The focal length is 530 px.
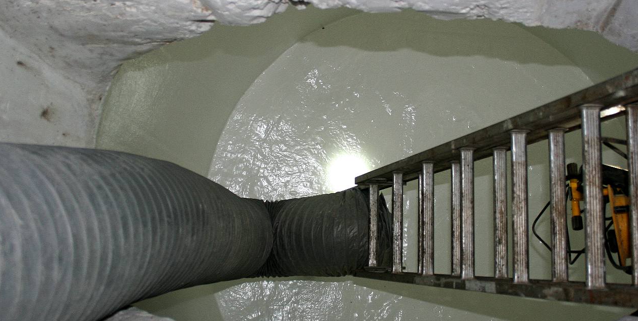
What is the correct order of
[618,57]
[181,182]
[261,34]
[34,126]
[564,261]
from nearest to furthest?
[564,261] < [181,182] < [34,126] < [618,57] < [261,34]

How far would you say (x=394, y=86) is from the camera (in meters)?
2.52

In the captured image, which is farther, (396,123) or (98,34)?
(396,123)

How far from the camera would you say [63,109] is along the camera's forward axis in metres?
1.66

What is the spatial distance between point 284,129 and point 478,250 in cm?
106

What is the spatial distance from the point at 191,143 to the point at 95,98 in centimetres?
61

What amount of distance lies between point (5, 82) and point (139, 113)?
614 mm

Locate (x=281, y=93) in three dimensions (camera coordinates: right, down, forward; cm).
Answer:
(-18, -32, 255)

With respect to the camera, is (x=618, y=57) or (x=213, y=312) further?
(x=213, y=312)

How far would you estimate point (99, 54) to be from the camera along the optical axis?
1.51 meters

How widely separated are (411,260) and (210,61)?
124cm

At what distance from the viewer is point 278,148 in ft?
8.38

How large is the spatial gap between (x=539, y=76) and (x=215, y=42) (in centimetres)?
147

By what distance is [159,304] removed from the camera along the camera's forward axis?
2.12m

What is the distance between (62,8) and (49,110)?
428 millimetres

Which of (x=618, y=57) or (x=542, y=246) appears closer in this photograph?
(x=618, y=57)

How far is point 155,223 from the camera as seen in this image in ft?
3.52

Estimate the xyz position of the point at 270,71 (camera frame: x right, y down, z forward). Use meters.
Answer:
(-0.23, -0.42, 2.56)

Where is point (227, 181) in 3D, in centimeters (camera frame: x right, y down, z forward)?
(-42, 10, 250)

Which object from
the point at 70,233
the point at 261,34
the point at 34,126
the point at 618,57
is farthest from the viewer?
the point at 261,34

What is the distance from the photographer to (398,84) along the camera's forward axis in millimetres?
2520

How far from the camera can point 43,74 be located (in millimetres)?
1535

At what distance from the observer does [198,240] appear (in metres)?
1.24
